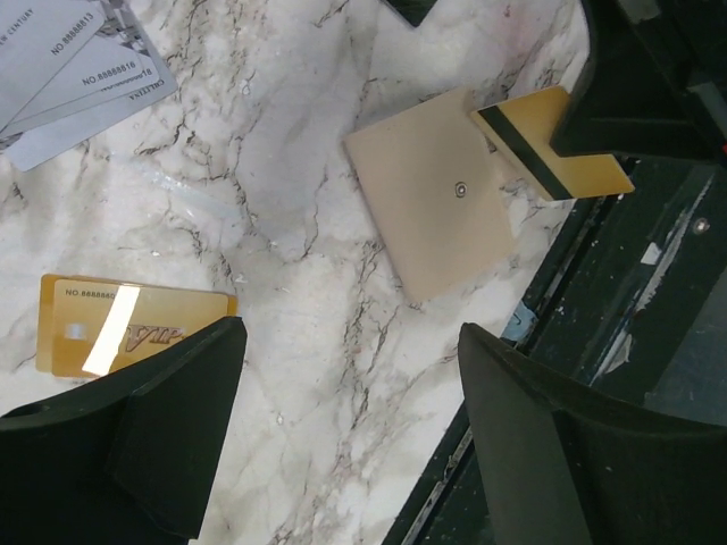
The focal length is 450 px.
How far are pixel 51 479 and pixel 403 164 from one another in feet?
0.70

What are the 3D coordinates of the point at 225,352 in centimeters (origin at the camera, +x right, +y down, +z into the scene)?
(-4.3, 2.3, 13.5)

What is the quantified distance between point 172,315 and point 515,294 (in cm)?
21.6

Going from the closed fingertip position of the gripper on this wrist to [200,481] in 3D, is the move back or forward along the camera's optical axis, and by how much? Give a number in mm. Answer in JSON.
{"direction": "back", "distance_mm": 33}

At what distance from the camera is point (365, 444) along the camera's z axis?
0.30m

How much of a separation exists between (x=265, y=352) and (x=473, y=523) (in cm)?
22.0

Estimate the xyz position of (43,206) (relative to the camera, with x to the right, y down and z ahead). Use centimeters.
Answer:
(-15.9, -3.5, 21.7)

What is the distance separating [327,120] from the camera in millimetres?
243

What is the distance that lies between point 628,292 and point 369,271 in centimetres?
20.1

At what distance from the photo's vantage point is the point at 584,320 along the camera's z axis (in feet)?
1.06

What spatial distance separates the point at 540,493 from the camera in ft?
0.27

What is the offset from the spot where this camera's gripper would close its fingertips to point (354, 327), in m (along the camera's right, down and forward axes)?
(-0.001, 0.012, 0.128)

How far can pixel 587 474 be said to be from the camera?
6.4 cm

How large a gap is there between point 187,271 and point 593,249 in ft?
0.88

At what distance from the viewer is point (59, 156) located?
0.21 metres

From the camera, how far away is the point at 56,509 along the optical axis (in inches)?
2.55

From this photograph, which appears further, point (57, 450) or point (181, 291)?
point (181, 291)

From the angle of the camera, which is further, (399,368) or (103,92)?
(399,368)

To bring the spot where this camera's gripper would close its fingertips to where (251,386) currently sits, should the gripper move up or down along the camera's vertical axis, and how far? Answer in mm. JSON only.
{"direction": "down", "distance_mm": 47}

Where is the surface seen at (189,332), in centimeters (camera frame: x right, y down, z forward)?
(-9.9, 3.0, 24.8)

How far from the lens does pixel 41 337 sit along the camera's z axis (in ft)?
0.76

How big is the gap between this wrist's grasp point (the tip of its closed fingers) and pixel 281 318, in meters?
0.12

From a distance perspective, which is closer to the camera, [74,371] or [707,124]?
[707,124]

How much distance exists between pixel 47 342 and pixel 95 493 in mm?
202

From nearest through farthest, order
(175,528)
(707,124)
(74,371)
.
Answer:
(175,528) → (707,124) → (74,371)

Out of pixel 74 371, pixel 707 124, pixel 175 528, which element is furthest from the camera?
pixel 74 371

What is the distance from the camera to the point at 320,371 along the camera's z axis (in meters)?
0.28
